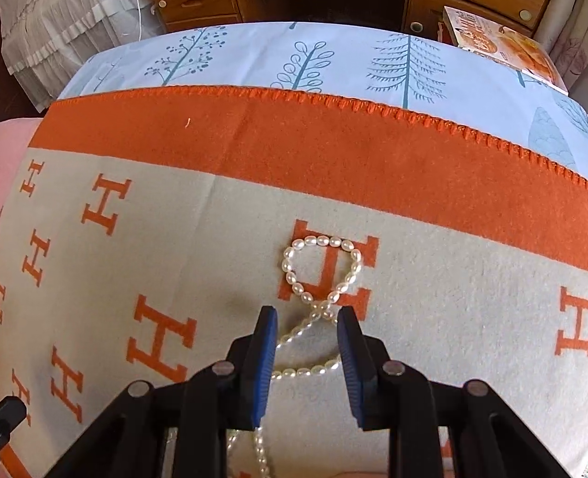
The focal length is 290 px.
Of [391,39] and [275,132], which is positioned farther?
[391,39]

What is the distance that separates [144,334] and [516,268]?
0.223 meters

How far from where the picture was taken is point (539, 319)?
11.5 cm

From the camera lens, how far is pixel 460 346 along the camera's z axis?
0.396ft

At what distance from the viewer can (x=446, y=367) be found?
11.9 centimetres

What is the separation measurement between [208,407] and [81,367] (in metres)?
0.163

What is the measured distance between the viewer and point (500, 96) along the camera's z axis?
0.163m

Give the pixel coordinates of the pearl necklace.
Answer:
[321,266]

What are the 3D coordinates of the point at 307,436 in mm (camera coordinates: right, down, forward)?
(6, 100, 119)

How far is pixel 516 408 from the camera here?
10.2 cm

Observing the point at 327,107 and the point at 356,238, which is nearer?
the point at 356,238

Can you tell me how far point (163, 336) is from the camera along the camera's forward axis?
144 mm

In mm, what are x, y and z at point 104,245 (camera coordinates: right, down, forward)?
(-135, 5, 169)

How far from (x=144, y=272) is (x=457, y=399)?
0.563 feet

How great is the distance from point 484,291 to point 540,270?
0.156ft

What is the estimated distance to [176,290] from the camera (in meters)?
0.151

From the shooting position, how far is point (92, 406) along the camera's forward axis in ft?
0.444
